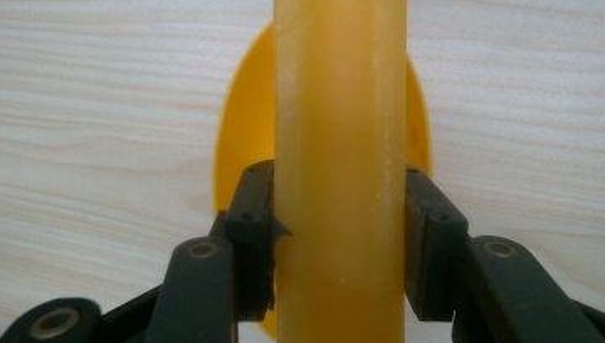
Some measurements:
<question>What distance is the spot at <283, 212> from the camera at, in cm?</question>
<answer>The camera is 8.0 cm from the spot at <283, 212>.</answer>
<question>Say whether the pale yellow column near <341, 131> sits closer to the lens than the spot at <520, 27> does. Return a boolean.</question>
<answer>true</answer>
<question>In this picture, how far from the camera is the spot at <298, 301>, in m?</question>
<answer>It's 0.081 m away.</answer>
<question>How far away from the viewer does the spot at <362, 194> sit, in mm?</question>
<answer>Approximately 75 mm.</answer>
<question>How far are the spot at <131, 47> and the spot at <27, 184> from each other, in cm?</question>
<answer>About 11.1 cm apart.</answer>
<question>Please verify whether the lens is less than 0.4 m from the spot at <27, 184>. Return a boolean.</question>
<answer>true</answer>
